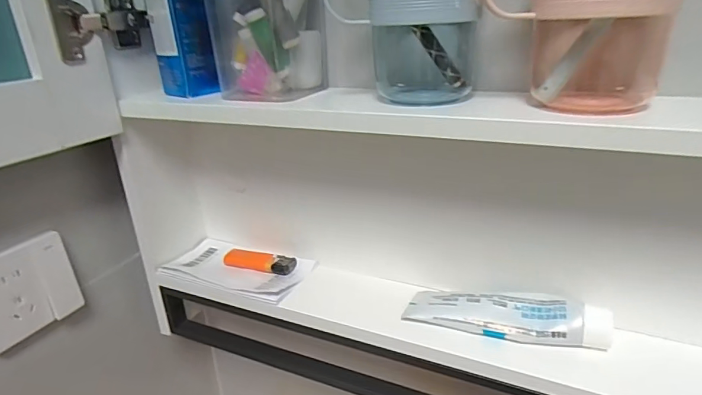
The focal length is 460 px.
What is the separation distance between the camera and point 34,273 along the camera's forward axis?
43.4 cm

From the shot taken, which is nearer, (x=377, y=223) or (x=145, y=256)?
(x=145, y=256)

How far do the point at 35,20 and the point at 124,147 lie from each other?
134mm

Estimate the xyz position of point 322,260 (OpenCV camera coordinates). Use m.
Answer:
(-0.041, 0.092, 0.672)

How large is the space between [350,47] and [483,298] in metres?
0.262

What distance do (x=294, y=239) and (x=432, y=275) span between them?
21.1cm

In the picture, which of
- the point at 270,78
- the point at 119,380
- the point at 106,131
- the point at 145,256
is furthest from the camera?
the point at 119,380

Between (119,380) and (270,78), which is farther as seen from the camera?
(119,380)

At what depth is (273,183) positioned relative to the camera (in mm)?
611

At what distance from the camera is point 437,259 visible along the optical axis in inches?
26.54

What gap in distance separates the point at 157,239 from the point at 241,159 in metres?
0.137

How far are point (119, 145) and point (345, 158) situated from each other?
0.939 feet

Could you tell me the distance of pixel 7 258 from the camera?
411 mm

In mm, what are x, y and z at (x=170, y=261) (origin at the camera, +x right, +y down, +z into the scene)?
(-212, 75, 538)

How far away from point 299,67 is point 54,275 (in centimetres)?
31.5

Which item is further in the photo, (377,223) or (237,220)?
(377,223)

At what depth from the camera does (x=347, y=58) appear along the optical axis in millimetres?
439

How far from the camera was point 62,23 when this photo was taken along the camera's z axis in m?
0.386

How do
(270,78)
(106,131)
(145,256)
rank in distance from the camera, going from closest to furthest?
(270,78)
(106,131)
(145,256)

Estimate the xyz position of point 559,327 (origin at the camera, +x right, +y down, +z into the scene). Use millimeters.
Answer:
(167, 105, 368)

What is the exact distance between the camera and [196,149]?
0.528 m

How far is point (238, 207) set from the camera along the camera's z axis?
1.944 ft

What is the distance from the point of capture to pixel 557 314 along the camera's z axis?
1.232ft
